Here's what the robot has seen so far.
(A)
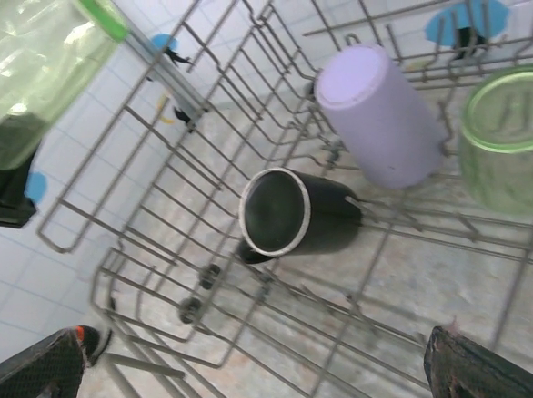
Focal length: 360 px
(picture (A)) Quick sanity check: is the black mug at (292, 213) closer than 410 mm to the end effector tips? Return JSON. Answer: {"result": true}
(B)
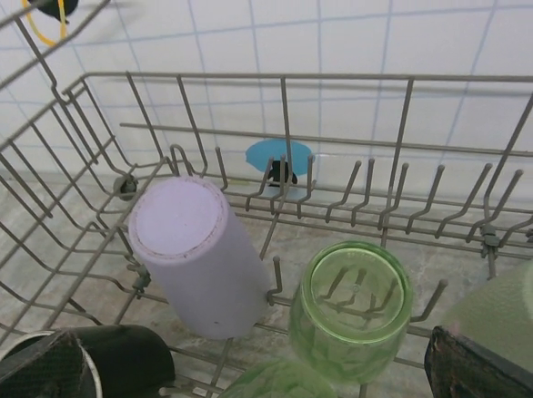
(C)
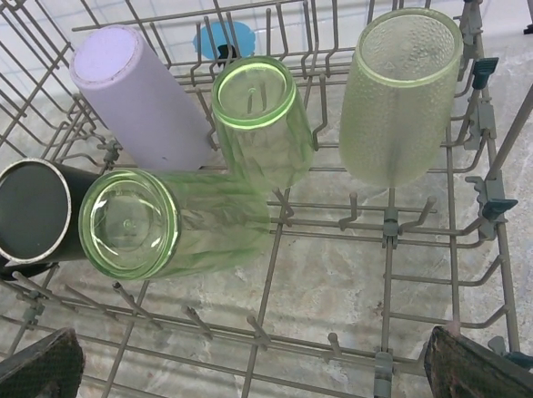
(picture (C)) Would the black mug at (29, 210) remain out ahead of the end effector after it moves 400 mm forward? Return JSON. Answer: {"result": false}
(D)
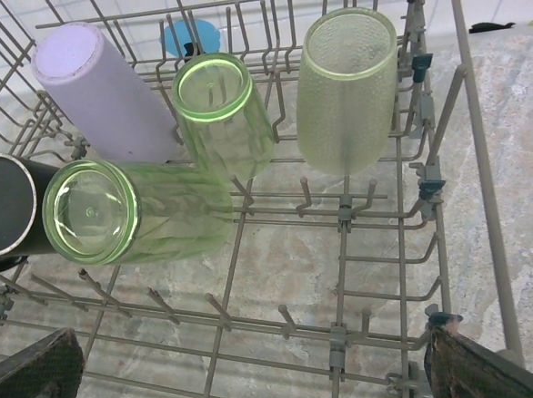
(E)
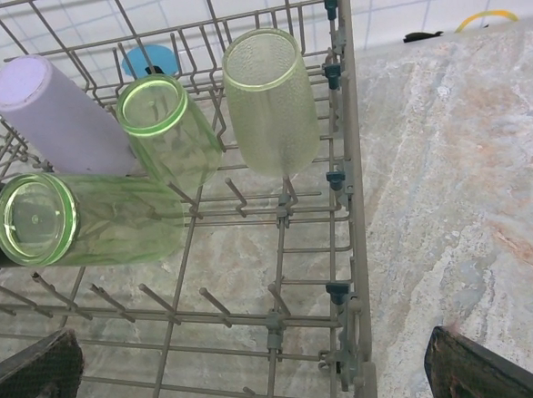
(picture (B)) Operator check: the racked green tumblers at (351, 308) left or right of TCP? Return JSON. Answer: {"result": "right"}
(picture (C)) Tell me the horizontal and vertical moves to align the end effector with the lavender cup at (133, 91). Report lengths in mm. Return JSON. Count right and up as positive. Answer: {"right_mm": -88, "up_mm": 42}
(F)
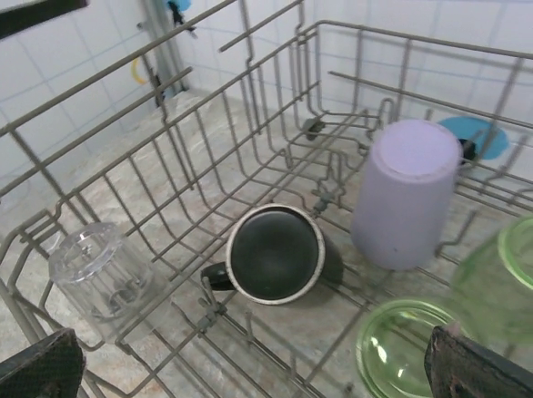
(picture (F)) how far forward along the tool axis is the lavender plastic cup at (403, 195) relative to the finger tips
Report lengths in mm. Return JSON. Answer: {"result_mm": 171}
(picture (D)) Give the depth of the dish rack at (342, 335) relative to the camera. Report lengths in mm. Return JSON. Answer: {"result_mm": 243}
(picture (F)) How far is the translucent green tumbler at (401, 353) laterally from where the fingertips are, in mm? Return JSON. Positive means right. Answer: {"right_mm": 79}
